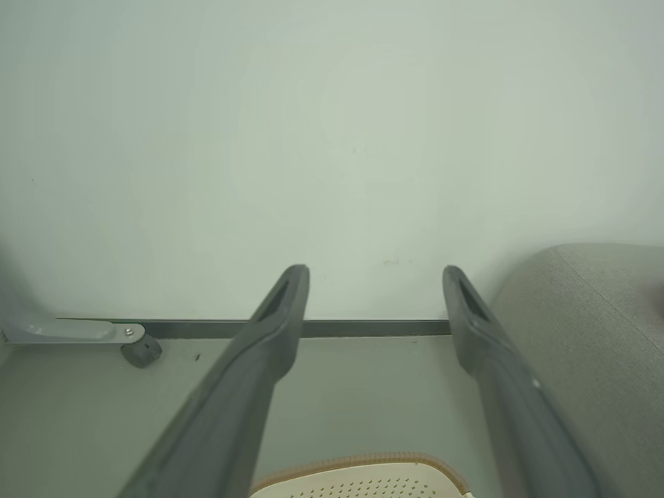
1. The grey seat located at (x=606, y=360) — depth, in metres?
Maybe 0.427 meters.
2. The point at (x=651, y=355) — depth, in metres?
Maybe 0.381 meters.
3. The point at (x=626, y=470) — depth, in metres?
Maybe 0.374 meters.
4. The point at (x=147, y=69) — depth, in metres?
Maybe 0.460 meters.
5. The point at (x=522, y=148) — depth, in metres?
Maybe 0.552 meters.
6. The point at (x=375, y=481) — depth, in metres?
Maybe 0.434 meters.
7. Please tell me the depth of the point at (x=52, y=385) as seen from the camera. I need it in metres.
About 0.603 meters from the camera.
